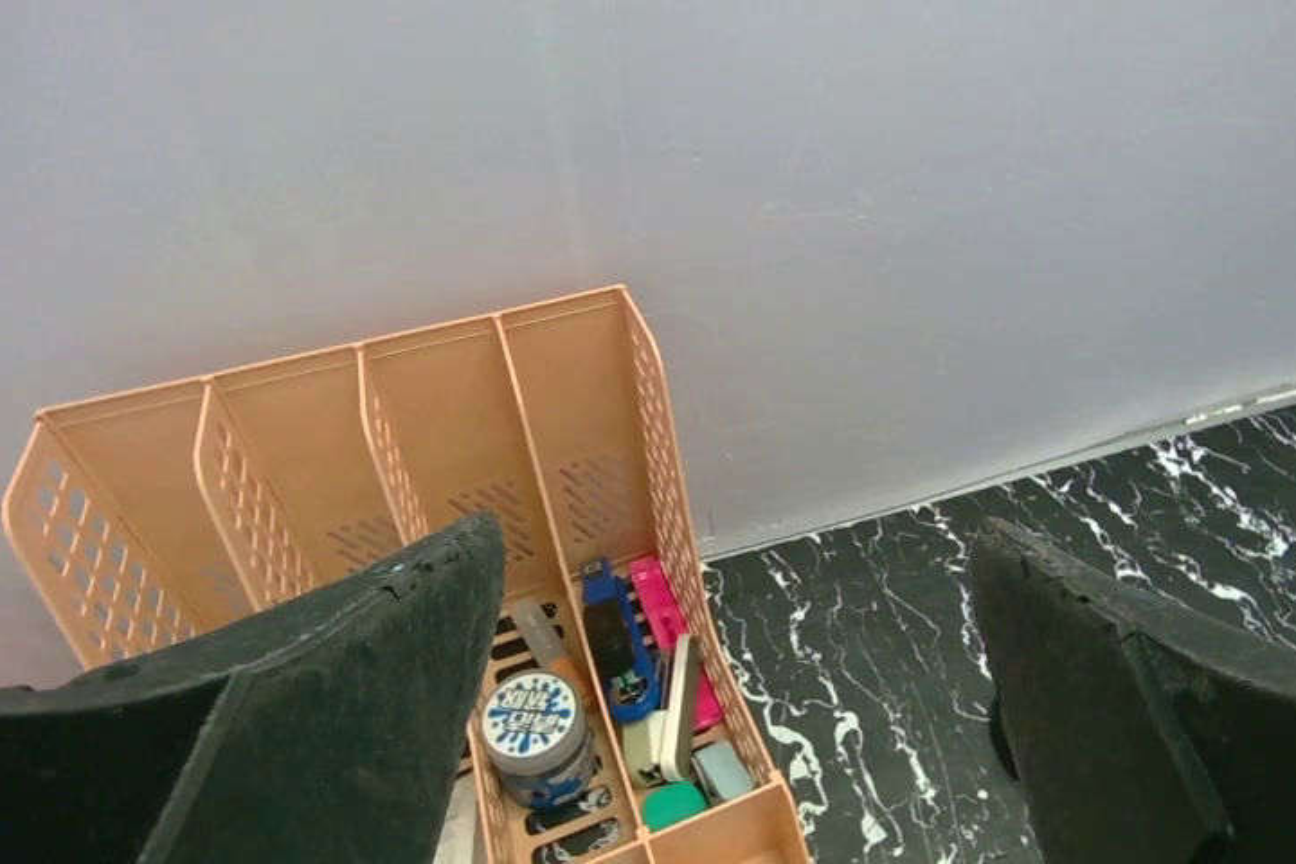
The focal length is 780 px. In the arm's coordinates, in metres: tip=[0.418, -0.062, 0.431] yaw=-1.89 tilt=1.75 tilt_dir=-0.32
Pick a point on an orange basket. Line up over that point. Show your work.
Orange basket: at (213, 490)
Where the gripper would land: below the image
Offset right in the image: about -0.274 m
Offset up in the image: about 0.185 m
Image right, in the arm's axes = (cos(yaw), sin(yaw)) = (cos(-1.89), sin(-1.89)) = (-0.314, -0.949)
Image up, in the arm's axes = (-sin(yaw), cos(yaw)) = (0.949, -0.314)
Move = offset right * image right + offset up * image up = -0.274 * (-0.314, -0.949) + 0.185 * (0.949, -0.314) = (0.262, 0.202) m
New position = tip + move = (0.418, -0.062) + (0.262, 0.202) = (0.680, 0.140) m
Length of the move = sqrt(0.262^2 + 0.202^2) = 0.331 m
Lined up before moving (within 0.02 m)? 0.331 >= 0.02, so no
